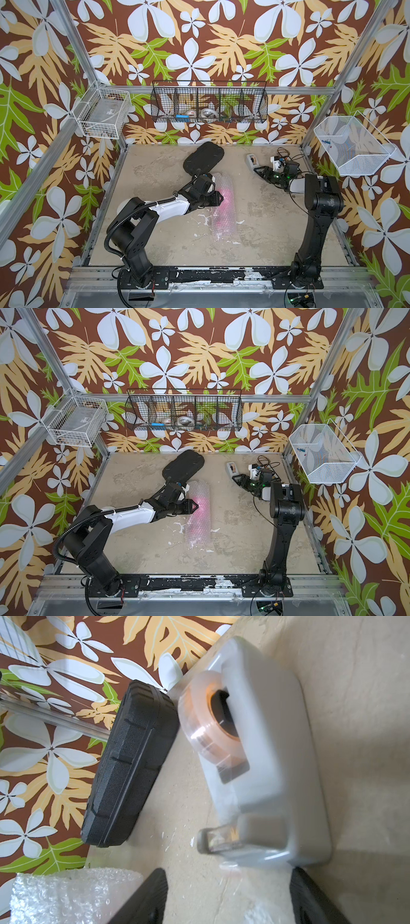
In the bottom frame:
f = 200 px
With 30 millimetres more along my pointing direction, would I still be short of the tape dispenser at (268, 759)? (Y/N)
N
For the gripper to line up with the tape dispenser at (268, 759), what vertical move in the tool frame is needed (mm)? Don't use digits.
up by fifty millimetres
How far left or right of the fingertips is the tape dispenser at (268, 759) (mm)? Don't use digits.
right by seventeen millimetres
